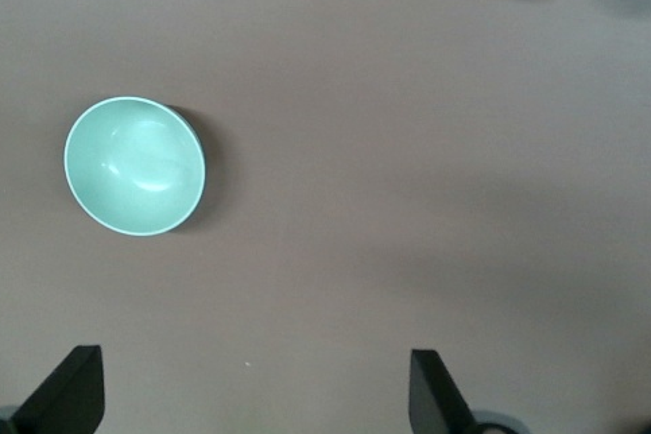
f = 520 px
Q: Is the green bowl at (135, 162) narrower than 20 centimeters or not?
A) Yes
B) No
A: A)
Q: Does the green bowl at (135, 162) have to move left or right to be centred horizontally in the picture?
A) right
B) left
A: A)
